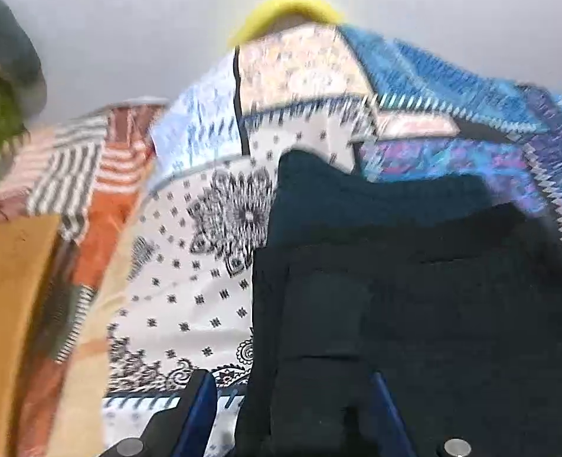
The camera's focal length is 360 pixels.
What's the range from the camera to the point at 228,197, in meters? 0.294 meters
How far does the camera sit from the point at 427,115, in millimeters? 329 millimeters
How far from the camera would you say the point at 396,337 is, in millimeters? 178 millimeters
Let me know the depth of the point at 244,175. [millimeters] 305 millimeters
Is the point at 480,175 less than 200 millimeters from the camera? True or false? false
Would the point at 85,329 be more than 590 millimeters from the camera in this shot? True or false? false
